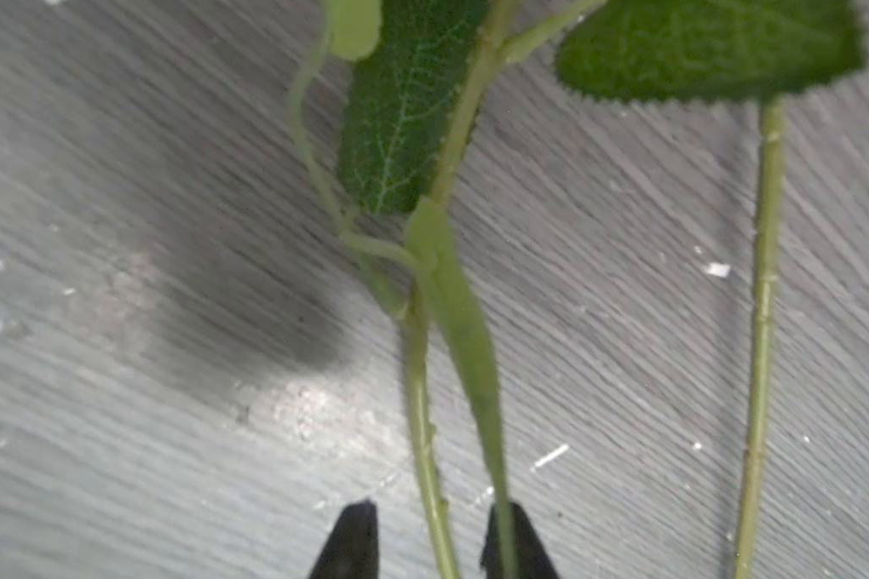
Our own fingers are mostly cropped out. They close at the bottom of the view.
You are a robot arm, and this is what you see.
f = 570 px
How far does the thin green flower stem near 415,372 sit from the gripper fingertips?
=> Approximately 1.3 in
